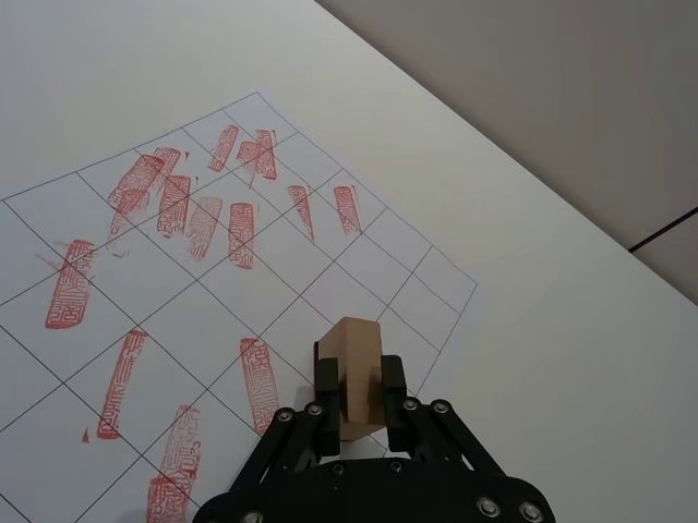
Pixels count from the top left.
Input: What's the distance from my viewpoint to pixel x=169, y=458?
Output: 6.5 inches
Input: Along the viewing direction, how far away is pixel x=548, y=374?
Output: 10.7 inches
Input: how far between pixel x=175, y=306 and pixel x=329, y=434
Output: 3.8 inches
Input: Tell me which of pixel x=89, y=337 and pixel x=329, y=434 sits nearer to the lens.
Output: pixel x=329, y=434
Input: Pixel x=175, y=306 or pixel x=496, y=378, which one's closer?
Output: pixel x=175, y=306
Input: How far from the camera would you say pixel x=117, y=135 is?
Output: 8.9 inches
